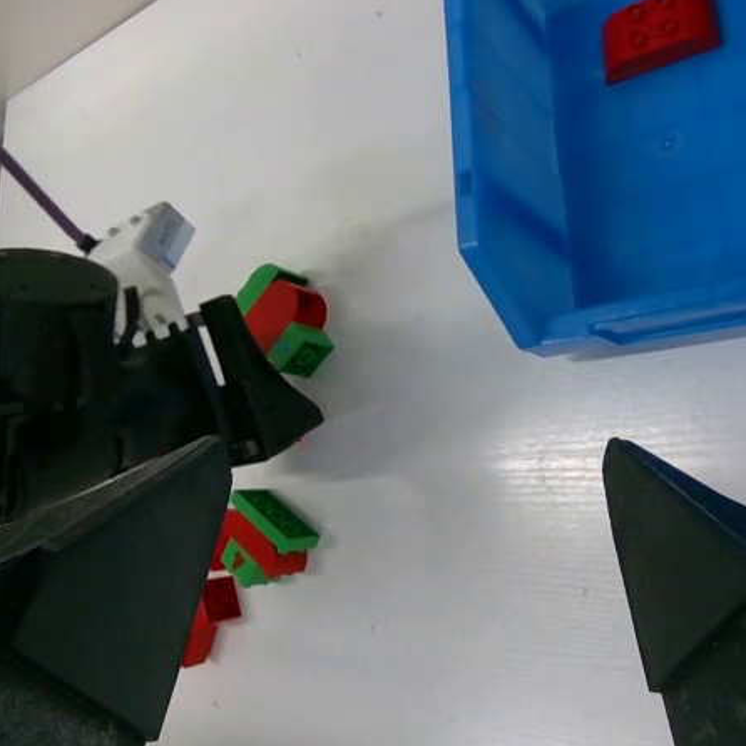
Distance, please: fingertips to the green brick at pixel [285, 529].
Answer:
0.320 m.
Distance, please: fingertips to the red lego brick at pixel [668, 27].
Answer:
0.311 m.
